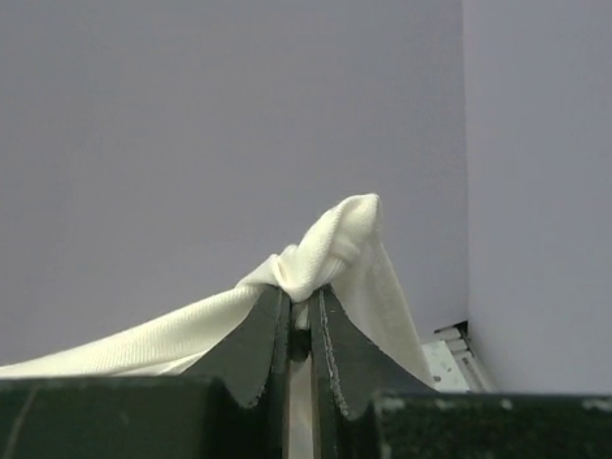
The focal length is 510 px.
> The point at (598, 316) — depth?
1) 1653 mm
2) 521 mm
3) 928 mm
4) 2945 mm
2
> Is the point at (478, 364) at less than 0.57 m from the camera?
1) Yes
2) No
2
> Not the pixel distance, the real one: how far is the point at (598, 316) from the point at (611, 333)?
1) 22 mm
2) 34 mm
1
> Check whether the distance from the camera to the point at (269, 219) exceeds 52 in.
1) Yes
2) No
2
